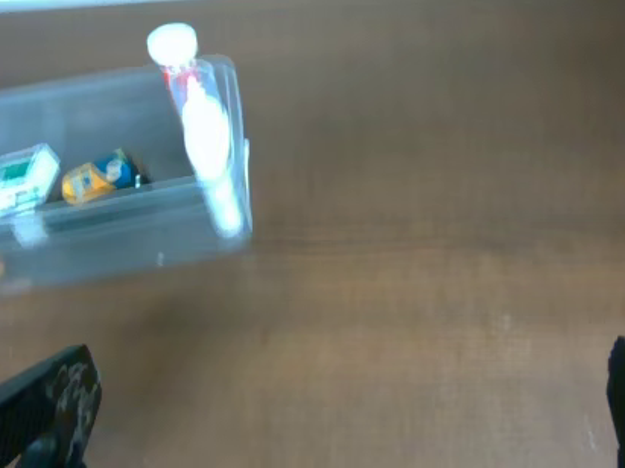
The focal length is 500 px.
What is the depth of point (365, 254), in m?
0.399
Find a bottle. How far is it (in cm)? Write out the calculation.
Position in the image: (174, 43)
Edge pixels: (168, 25), (243, 224)
Size in pixels = √((243 - 168)² + (224 - 25)²) = 213 px
Real size ≈ 15.8 cm
Depth = focal length · real size / size in pixels = 500 · 15.8 / 213 = 37.1 cm
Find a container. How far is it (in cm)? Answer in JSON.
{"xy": [55, 246], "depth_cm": 35.4}
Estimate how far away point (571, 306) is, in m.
0.361
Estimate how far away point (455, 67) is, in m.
0.535
